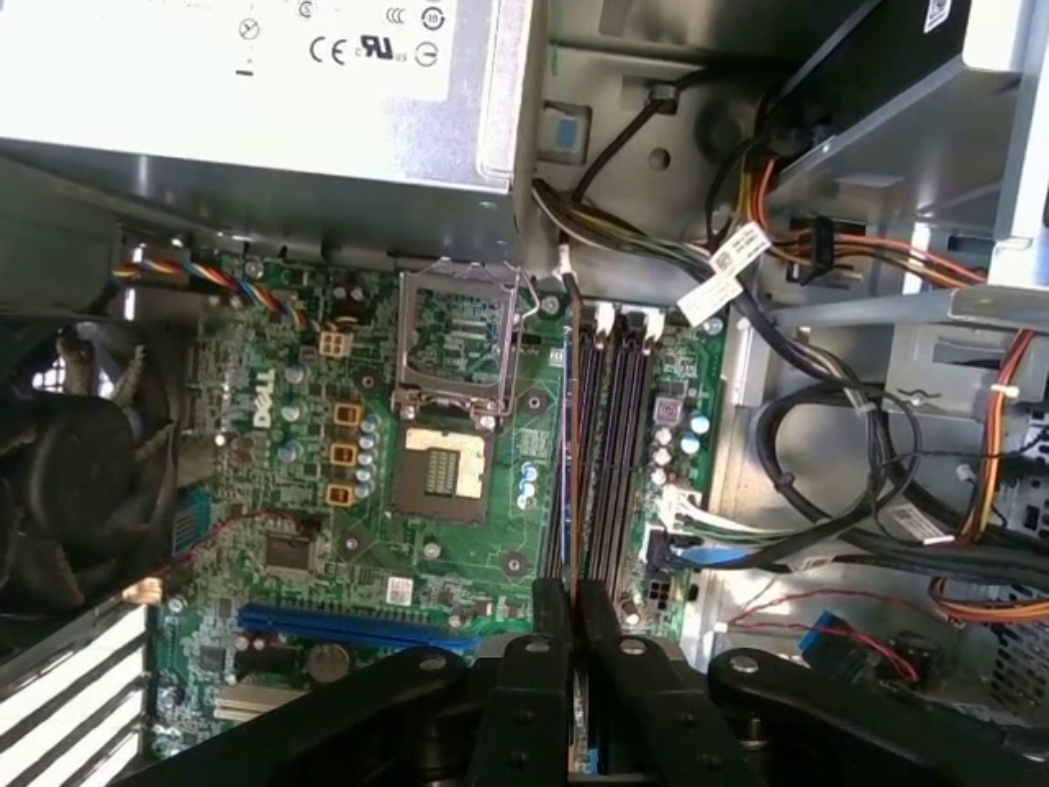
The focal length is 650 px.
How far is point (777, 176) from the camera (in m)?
0.242
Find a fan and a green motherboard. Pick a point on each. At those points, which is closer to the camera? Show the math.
Fan: at (86, 454), depth ≈ 19.4 cm
Green motherboard: at (372, 517), depth ≈ 29.7 cm
Compare the depths: 19.4 < 29.7
Closer: fan
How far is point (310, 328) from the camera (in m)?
0.290
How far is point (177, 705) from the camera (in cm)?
30.9
